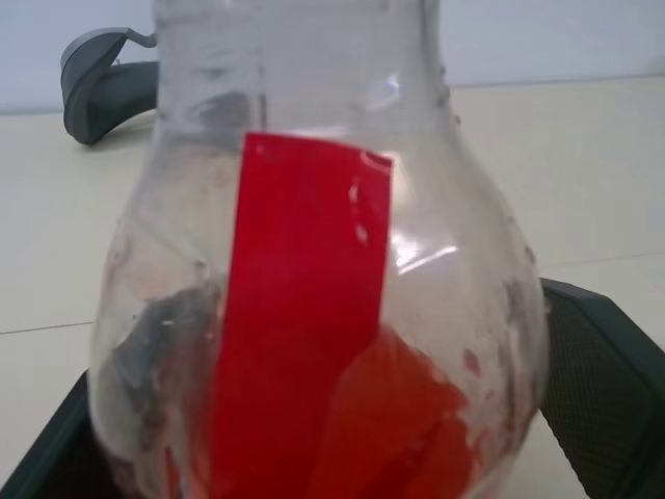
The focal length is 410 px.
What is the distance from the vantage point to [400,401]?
7.1 cm

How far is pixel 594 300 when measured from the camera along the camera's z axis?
0.234 feet

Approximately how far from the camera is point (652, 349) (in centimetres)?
6.2

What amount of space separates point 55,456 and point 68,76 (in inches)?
16.06

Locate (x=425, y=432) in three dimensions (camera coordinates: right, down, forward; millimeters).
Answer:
(16, 32, 71)

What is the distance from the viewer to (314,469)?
64mm

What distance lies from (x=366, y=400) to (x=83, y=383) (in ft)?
0.166

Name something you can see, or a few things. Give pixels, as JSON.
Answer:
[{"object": "bottle", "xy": [311, 312]}]

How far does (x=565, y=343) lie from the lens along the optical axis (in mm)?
72

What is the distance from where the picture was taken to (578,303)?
71 millimetres

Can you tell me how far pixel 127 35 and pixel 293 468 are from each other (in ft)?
1.278

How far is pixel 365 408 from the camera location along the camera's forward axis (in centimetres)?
6.9

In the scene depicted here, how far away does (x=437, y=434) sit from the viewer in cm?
7.1

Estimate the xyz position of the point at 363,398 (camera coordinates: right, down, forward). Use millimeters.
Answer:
(5, 25, 69)
